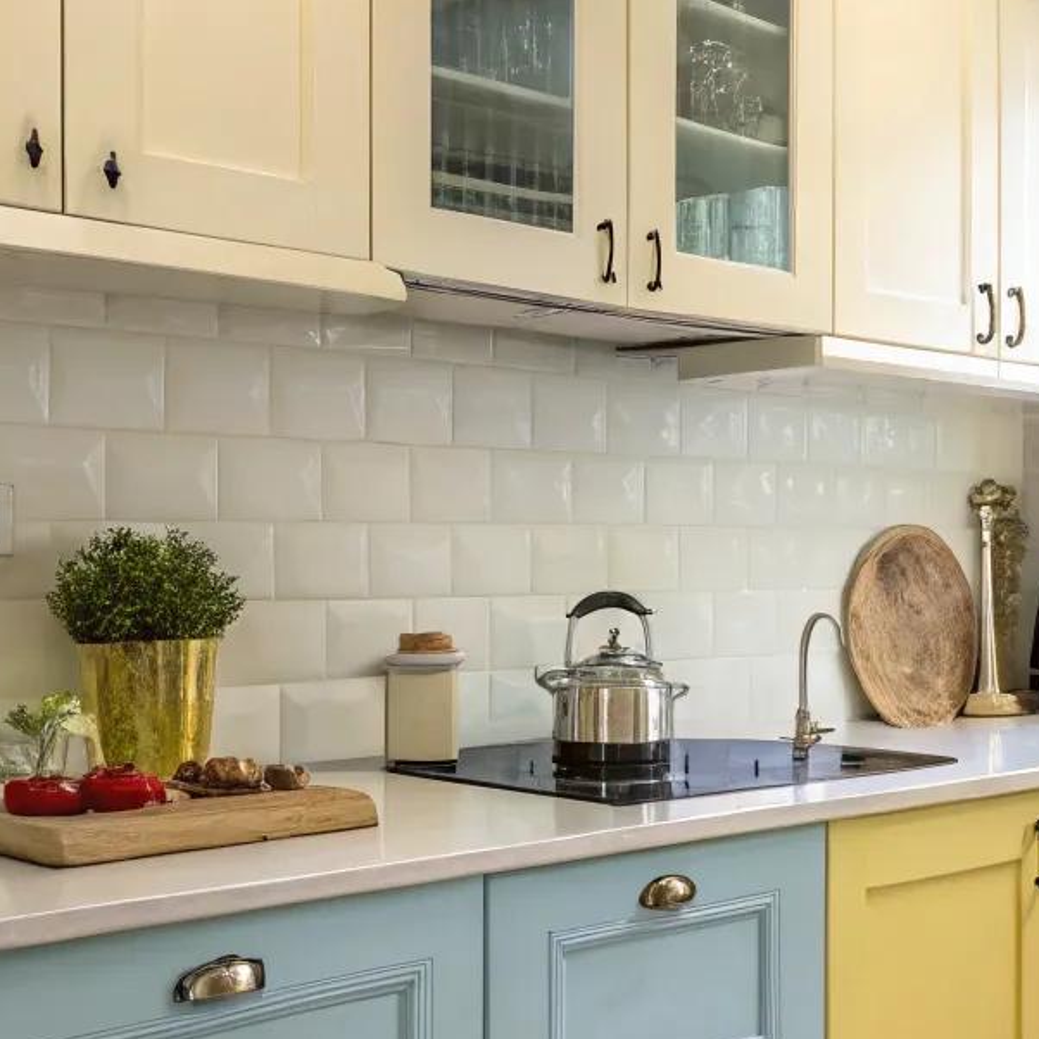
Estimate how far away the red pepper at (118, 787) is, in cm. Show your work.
Endpoints: (80, 791), (166, 788)
Real span: about 8.3 cm
Apparent span = sqrt((166 - 80)^2 + (791 - 788)^2) = 86 px
Focal length: about 1710 px
Depth = focal length * real span / apparent span = 1710 * 8.3 / 86 = 165.0 cm
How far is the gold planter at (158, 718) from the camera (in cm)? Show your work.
Endpoints: (79, 689), (216, 689)
Real span: about 15.4 cm
Apparent span = 216 - 79 = 137 px
Depth = focal length * real span / apparent span = 1710 * 15.4 / 137 = 192.2 cm
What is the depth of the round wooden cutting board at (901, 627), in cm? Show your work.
Endpoints: (908, 525), (908, 729)
Real span: about 38.2 cm
Apparent span = 729 - 525 = 204 px
Depth = focal length * real span / apparent span = 1710 * 38.2 / 204 = 320.2 cm
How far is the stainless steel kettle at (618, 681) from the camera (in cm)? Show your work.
Endpoints: (611, 590), (611, 773)
Real span: about 23.5 cm
Apparent span = 773 - 590 = 183 px
Depth = focal length * real span / apparent span = 1710 * 23.5 / 183 = 219.6 cm
